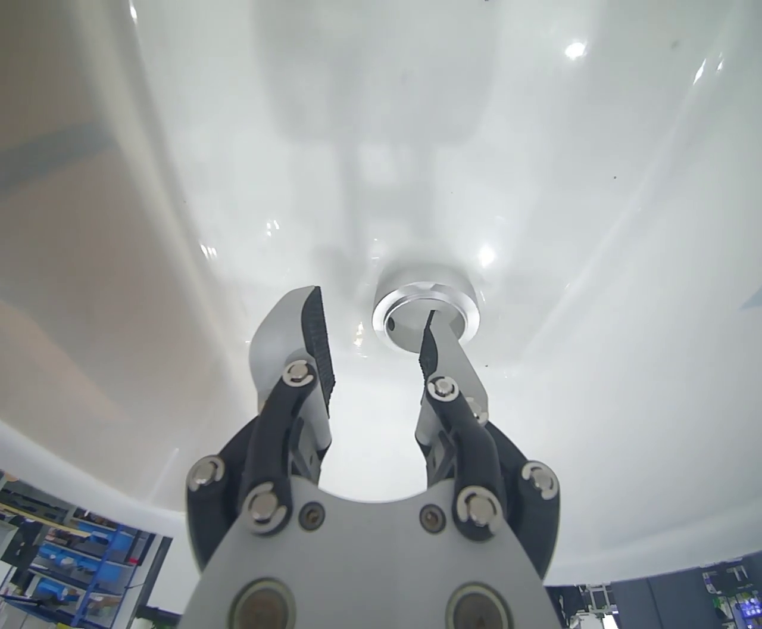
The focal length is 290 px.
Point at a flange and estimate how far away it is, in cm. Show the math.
Pixel: (408, 293)
Opposite edges: (372, 318), (475, 297)
Apparent size = sqrt((475 - 372)^2 + (318 - 297)^2) = 105 px
Real size ≈ 4.7 cm
Distance = focal length * real size / apparent size = 290 * 4.7 / 105 = 13.0 cm
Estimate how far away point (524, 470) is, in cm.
7.2
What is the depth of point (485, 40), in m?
0.07
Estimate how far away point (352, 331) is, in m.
0.16
